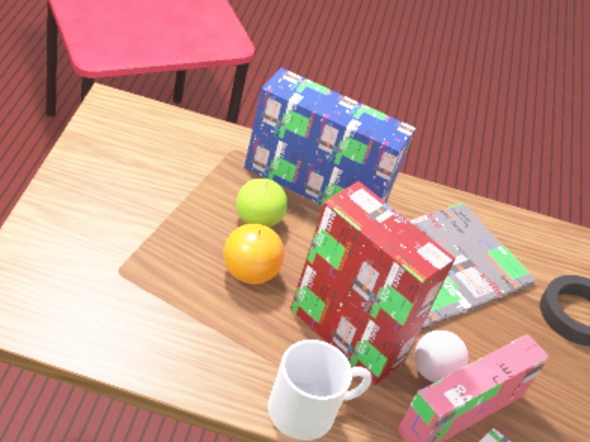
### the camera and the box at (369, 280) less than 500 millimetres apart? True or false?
False.

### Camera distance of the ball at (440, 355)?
1176 millimetres.

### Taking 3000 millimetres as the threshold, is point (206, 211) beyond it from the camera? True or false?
False.

